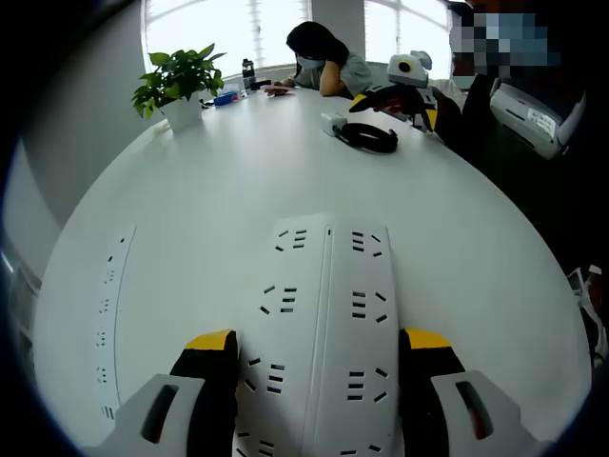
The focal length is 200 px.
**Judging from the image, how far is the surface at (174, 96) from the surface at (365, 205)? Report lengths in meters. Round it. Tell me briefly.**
Roughly 0.70 m in a straight line.

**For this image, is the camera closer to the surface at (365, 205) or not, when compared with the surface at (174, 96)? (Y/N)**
Y

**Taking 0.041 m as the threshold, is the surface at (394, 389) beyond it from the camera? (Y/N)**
Y

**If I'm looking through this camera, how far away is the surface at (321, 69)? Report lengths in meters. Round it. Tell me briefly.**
About 0.69 m.

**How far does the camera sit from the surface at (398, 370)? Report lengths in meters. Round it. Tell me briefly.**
0.08 m, roughly.

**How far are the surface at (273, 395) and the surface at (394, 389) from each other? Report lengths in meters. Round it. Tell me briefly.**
Around 0.06 m, point to point.

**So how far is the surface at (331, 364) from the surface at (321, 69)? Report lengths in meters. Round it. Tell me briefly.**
That's roughly 1.05 m.

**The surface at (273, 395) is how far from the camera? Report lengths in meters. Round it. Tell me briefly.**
Approximately 0.07 m.

